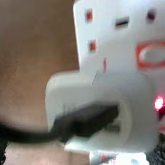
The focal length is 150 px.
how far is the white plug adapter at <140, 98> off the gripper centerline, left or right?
Right 3.0 centimetres
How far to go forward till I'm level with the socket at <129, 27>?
3.2 centimetres
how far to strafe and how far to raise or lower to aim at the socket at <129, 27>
Right 3.4 centimetres, up 6.3 centimetres
